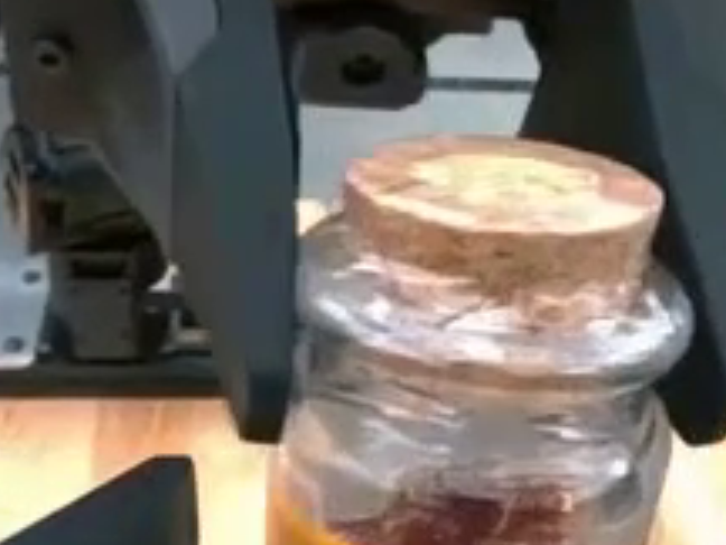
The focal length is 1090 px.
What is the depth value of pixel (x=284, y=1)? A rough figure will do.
0.17 m.

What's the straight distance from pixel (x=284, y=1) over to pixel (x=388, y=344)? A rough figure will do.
0.09 m.

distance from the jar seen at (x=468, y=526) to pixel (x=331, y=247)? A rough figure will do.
0.03 m.

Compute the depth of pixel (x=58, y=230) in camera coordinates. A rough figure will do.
0.48 m.

